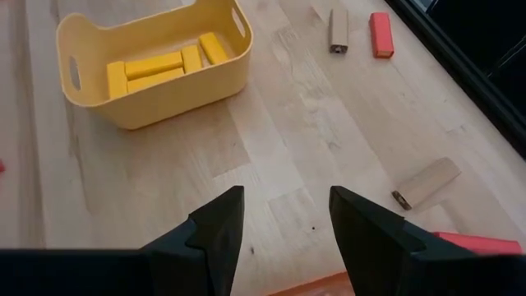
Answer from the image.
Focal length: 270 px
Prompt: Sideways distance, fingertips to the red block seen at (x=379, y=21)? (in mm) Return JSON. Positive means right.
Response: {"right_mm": 154}

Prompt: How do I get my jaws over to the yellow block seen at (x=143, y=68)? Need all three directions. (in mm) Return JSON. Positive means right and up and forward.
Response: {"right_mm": -169, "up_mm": 33, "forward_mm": 264}

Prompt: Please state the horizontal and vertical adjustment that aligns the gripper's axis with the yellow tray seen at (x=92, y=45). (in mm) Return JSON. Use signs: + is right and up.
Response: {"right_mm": -225, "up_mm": 61}

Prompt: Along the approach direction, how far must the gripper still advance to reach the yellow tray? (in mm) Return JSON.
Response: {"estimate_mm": 256}

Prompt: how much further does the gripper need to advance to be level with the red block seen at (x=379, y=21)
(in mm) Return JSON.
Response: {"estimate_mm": 324}

